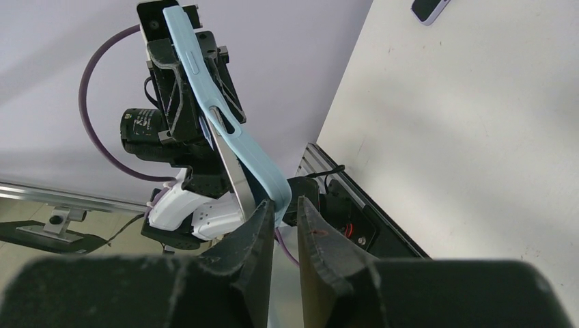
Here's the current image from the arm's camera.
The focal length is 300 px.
camera range to the case at (232, 130): 5.9 inches
point (113, 50) depth: 24.9 inches
more remote of point (433, 294) and point (29, 232): Point (29, 232)
point (48, 75) depth: 24.7 inches
est. distance point (113, 50) to the case at (232, 130): 25.3 inches
point (469, 185) z distance from camera: 13.8 inches
line length point (535, 124) to point (469, 185): 3.6 inches
point (535, 124)/point (322, 301) farther from lens: Point (535, 124)
